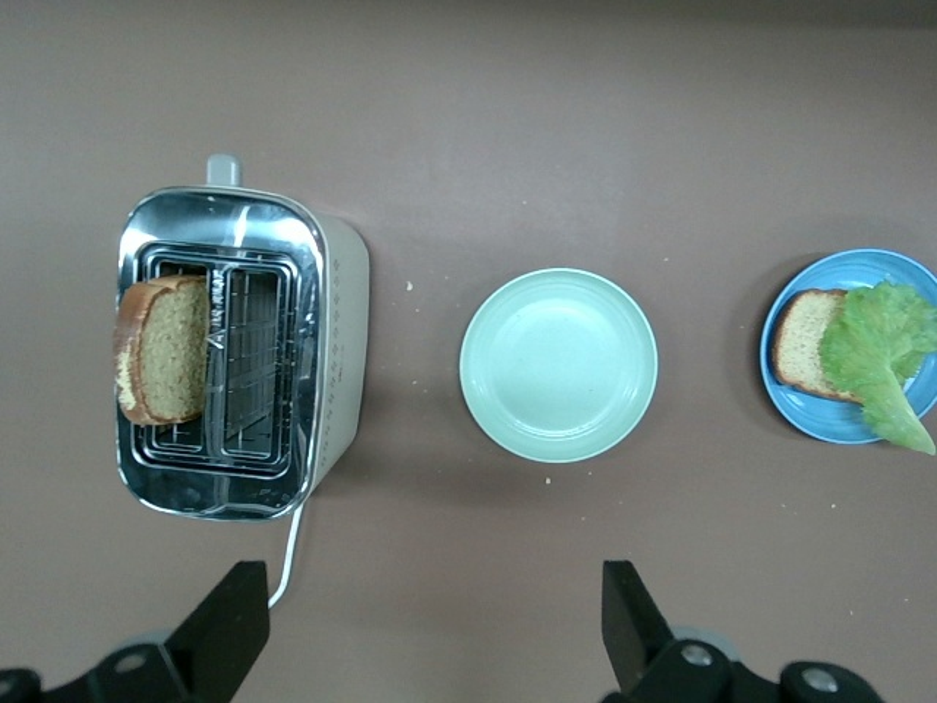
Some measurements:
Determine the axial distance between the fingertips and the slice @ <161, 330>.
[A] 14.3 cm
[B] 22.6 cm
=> B
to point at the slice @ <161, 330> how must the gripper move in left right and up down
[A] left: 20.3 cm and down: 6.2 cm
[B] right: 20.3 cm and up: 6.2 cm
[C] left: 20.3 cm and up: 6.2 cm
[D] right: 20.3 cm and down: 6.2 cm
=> C
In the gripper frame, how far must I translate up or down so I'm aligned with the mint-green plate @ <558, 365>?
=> up: 1.7 cm
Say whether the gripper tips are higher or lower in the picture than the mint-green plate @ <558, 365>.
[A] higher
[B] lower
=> B
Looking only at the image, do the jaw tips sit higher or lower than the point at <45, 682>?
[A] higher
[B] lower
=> A
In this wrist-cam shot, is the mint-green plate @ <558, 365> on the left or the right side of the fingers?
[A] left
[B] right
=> B
